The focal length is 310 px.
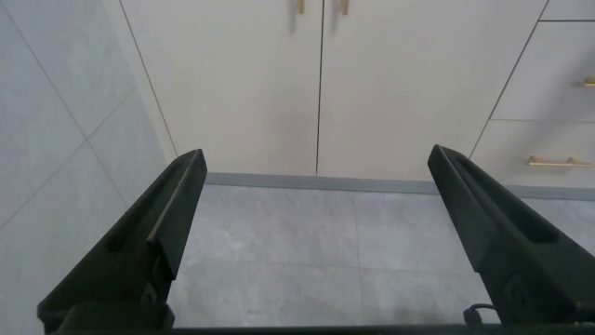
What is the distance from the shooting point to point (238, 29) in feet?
1.972

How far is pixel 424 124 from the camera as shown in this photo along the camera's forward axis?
72.8 cm

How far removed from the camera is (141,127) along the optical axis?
72.7 centimetres

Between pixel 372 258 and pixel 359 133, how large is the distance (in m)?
0.336

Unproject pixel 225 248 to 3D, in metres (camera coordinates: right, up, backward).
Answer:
(-0.195, -0.220, -0.837)

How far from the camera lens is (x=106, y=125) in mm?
604

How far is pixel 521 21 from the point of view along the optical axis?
21.77 inches

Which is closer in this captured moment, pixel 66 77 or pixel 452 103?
pixel 66 77

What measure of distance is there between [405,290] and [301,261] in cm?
27.2

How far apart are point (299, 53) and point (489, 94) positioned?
0.428m

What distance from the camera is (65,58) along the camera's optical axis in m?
0.498

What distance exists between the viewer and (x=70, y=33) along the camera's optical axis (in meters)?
0.504

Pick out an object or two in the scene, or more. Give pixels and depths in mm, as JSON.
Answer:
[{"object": "grey tiled floor", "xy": [279, 242], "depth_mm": 850}]

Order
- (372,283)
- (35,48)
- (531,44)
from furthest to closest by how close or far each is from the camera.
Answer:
1. (372,283)
2. (531,44)
3. (35,48)

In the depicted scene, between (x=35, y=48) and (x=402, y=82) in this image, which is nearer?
(x=35, y=48)

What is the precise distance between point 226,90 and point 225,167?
0.838ft

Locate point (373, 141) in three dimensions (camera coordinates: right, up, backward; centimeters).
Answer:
(20.0, 7.2, -77.8)

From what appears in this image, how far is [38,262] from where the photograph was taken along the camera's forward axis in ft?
1.524
